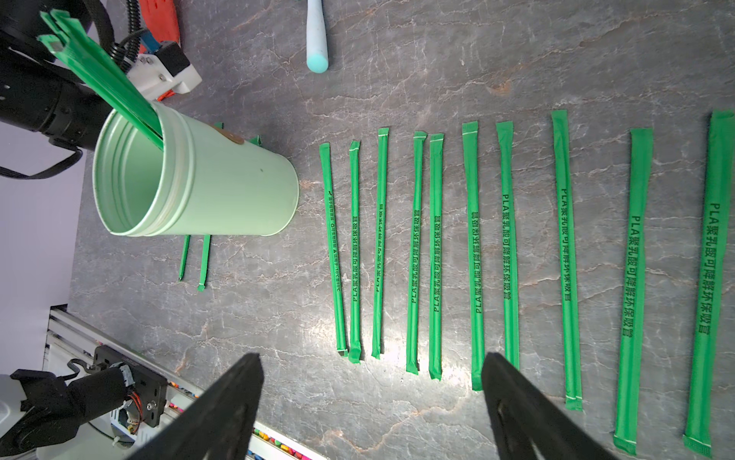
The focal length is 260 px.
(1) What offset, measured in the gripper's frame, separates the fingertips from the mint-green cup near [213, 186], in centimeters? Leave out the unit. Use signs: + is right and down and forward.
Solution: (-13.9, -1.5, 15.1)
